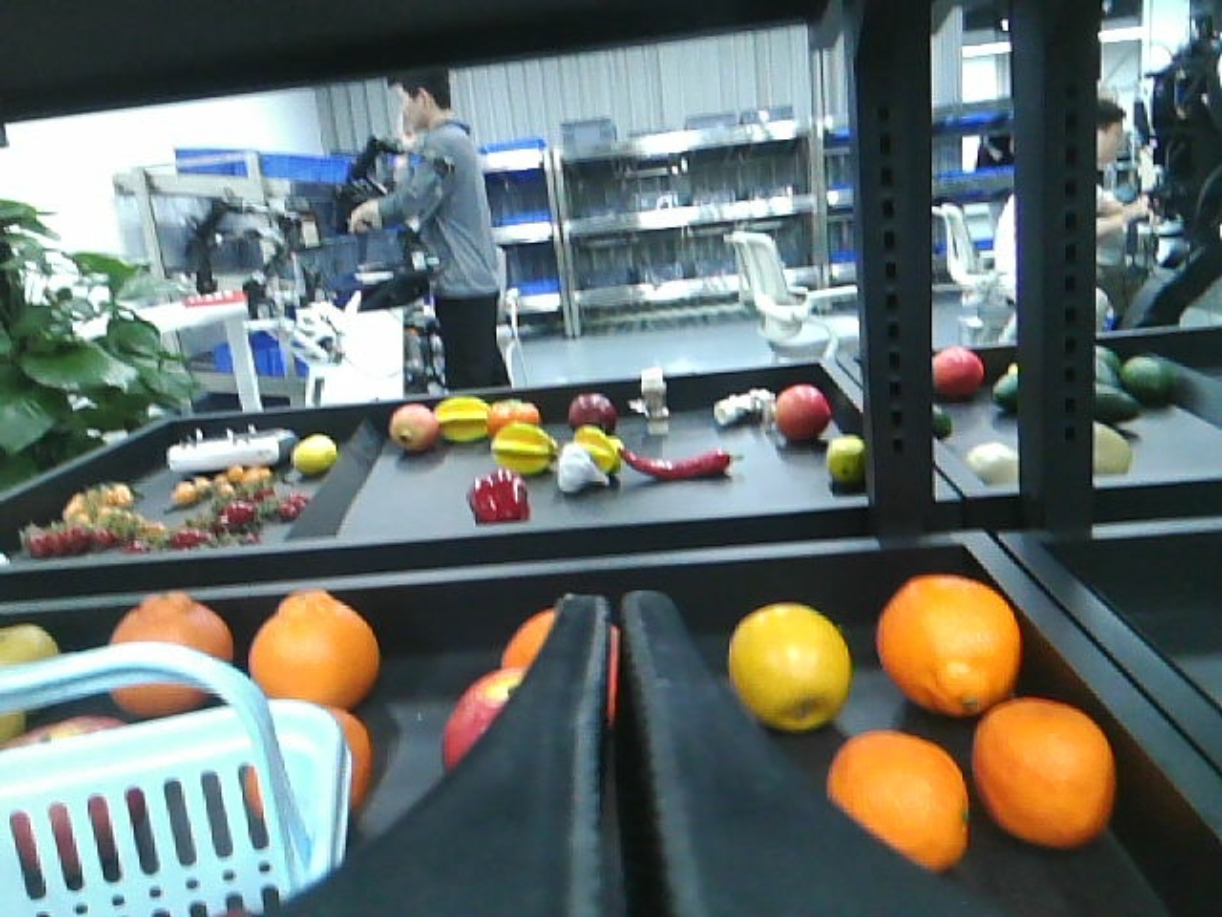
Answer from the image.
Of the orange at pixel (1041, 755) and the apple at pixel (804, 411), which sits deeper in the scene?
the apple
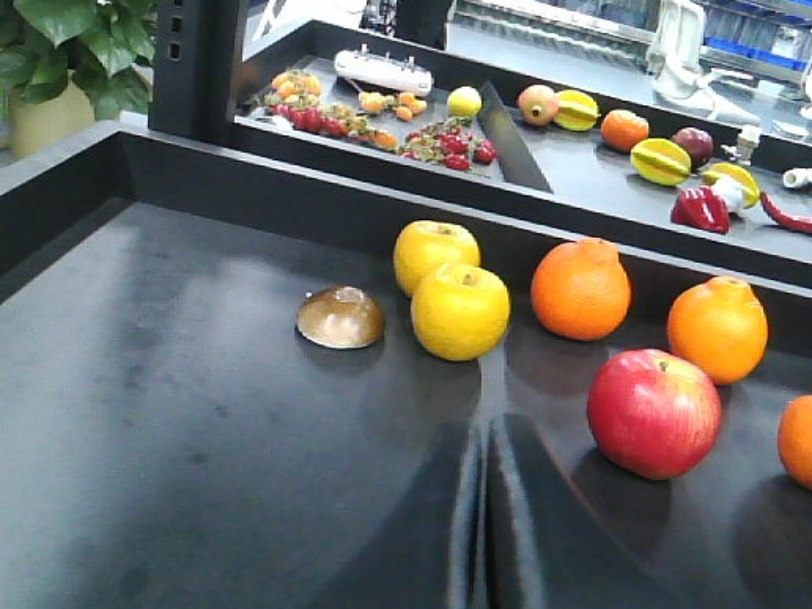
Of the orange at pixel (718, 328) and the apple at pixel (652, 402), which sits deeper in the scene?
the orange
